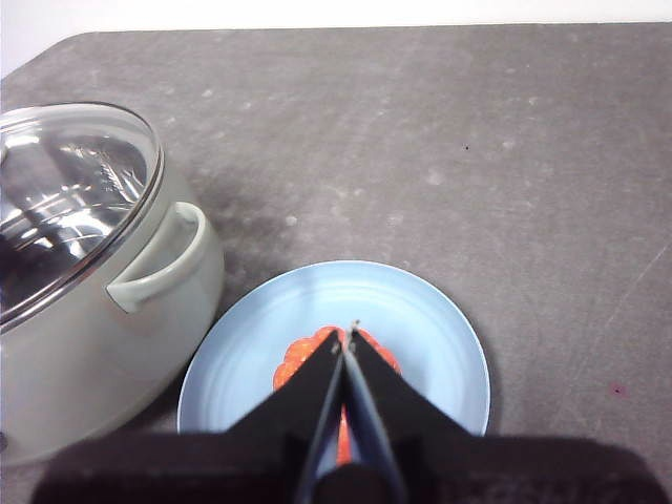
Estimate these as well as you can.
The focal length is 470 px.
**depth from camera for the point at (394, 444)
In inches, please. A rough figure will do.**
3 in or so.

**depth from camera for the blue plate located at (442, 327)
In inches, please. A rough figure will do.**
13 in or so.

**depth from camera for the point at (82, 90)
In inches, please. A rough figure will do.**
29 in or so.

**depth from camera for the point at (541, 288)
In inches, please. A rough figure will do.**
14 in or so.

